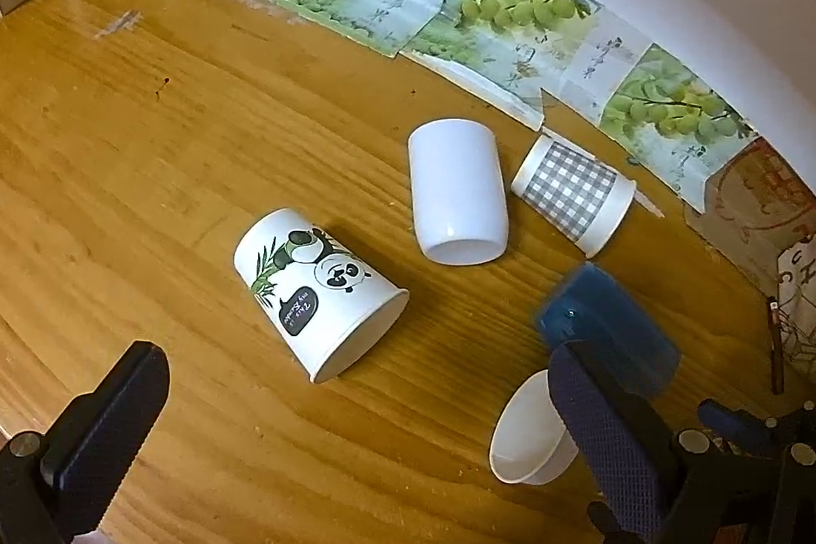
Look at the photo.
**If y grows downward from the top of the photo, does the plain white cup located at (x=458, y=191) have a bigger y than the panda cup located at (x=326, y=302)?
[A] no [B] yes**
[A] no

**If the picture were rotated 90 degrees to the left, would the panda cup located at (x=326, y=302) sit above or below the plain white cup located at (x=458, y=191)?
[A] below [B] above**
[A] below

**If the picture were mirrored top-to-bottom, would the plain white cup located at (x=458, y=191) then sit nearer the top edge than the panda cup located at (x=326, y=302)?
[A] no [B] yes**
[A] no

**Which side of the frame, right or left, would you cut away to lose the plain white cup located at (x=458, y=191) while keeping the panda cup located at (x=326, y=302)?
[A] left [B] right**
[B] right

